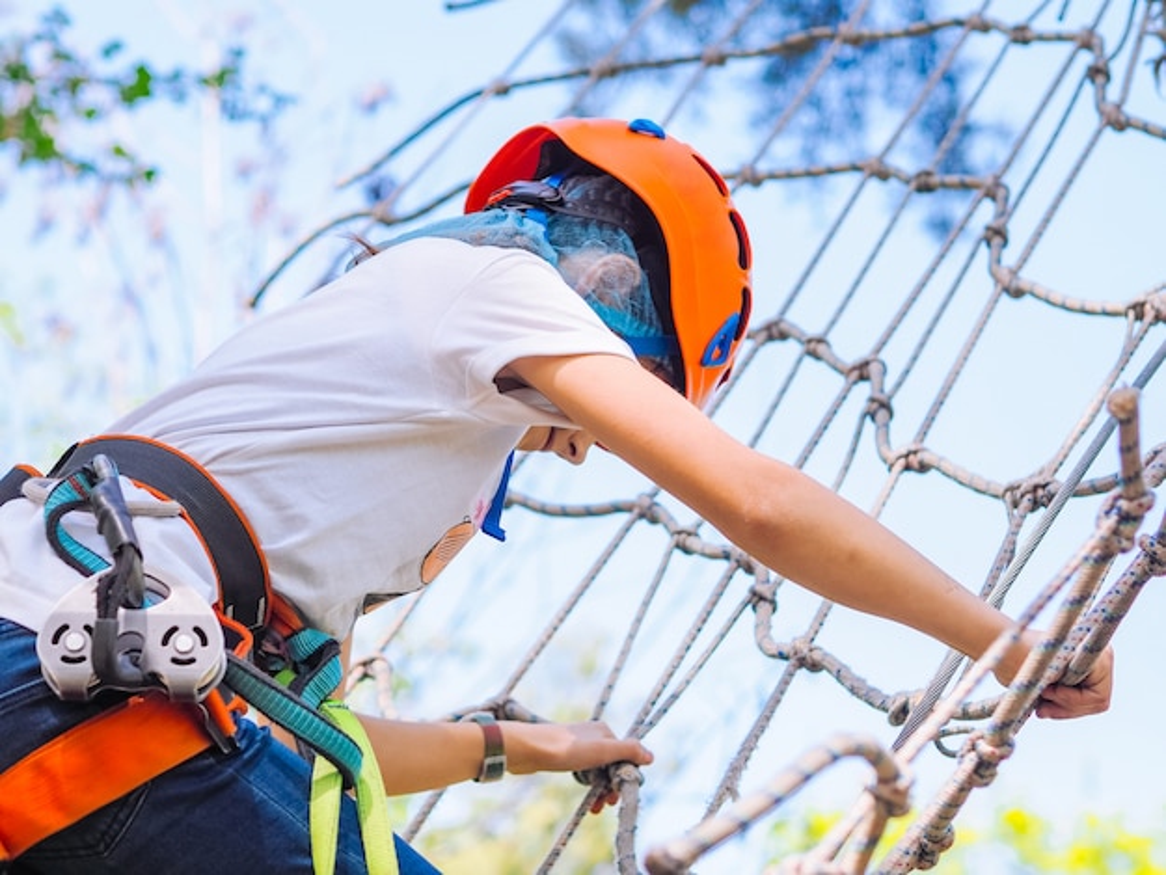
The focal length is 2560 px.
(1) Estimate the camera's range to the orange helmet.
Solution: 2.03 metres
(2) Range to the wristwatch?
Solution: 2.17 metres
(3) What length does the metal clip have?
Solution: 0.11 metres
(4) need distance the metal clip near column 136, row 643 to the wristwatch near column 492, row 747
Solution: 0.66 metres
